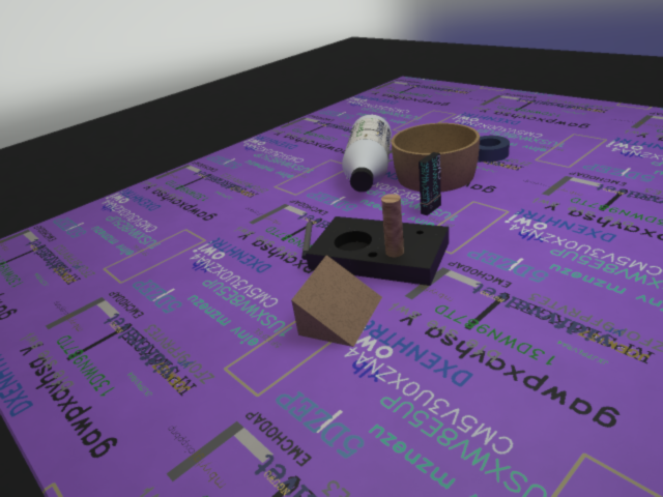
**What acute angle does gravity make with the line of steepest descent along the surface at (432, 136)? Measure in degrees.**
3°.

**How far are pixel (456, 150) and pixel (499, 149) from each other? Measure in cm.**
11.7 cm.

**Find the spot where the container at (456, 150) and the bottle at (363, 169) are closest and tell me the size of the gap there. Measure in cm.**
0.6 cm.

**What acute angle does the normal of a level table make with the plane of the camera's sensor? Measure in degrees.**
31°.

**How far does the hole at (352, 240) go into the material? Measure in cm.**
1.5 cm.

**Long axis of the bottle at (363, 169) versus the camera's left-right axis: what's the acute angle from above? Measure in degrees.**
82°.

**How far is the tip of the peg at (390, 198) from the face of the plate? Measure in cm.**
6.3 cm.

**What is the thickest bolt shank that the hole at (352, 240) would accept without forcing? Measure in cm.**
4.2 cm.

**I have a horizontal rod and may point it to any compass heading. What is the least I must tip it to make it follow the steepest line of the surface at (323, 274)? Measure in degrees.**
37°.

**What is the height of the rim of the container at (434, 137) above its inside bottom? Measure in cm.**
5.4 cm.

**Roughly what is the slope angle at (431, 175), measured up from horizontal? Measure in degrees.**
90°.

